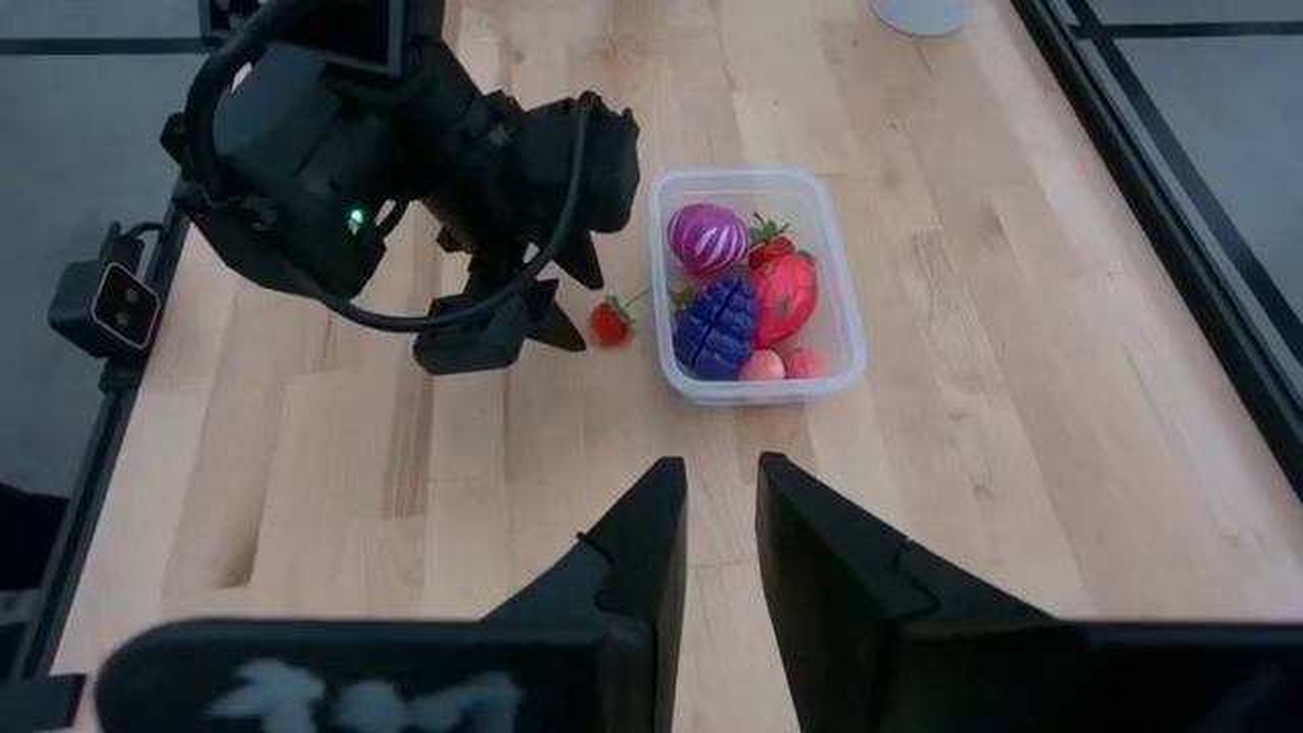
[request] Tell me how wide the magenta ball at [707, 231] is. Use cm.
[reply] approx. 5.3 cm
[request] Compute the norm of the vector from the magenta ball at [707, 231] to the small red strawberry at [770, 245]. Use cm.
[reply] approx. 4.9 cm
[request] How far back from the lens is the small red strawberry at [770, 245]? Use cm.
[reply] approx. 44.7 cm
